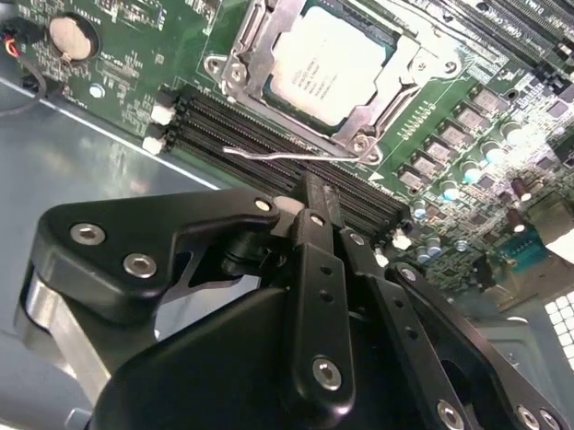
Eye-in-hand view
Looking at this photo, what's the depth of the chip at (329, 61) (millimetres)?
about 161 millimetres
Say which is nearer to the lens: pixel (216, 373) or pixel (556, 40).
pixel (216, 373)
what is distance of pixel (228, 340) to the camera
[millimetres]
about 69 millimetres
Say the depth of pixel (538, 338). [millimetres]
about 190 millimetres
How far away from the viewer does pixel (571, 202) sit (millimetres)?
about 186 millimetres
